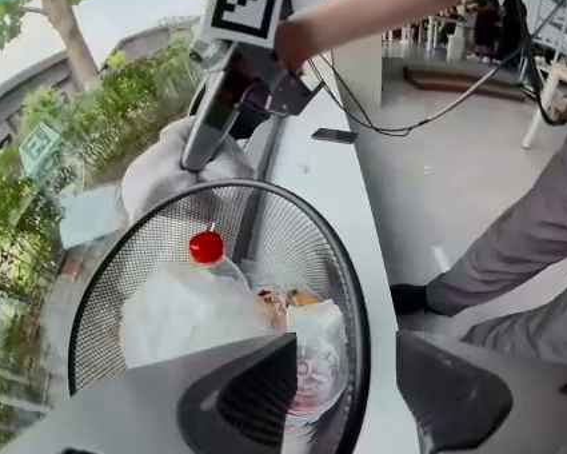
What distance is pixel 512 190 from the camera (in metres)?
0.660

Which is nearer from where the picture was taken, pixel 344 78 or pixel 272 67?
pixel 272 67

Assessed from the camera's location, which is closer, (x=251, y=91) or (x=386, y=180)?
(x=251, y=91)

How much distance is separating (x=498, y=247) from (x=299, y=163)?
0.536 meters

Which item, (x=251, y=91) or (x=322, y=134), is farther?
(x=322, y=134)

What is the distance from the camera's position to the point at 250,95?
18.9 cm

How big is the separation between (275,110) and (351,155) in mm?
383

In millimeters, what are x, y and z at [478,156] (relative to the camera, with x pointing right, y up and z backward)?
(1200, 488, -868)

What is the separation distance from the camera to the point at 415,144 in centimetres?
107.5

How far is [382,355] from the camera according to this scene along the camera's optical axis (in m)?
0.233

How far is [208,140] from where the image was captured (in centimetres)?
19.1

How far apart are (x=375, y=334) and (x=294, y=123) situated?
76.7cm

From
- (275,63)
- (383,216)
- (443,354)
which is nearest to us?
(443,354)

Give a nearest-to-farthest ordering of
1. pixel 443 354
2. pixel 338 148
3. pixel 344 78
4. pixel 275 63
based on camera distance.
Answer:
pixel 443 354
pixel 275 63
pixel 338 148
pixel 344 78

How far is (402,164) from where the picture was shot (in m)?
1.003

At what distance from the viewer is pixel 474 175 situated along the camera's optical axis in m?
0.802

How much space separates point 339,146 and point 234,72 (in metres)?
0.472

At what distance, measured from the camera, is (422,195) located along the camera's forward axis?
33.10 inches

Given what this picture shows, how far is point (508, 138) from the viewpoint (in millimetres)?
877

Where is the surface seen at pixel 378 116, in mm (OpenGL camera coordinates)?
(706, 903, -1382)

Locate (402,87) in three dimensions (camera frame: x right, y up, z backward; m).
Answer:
(1.167, 1.547, -1.677)

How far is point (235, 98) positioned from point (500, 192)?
4.272 ft

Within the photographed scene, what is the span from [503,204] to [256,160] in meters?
1.192
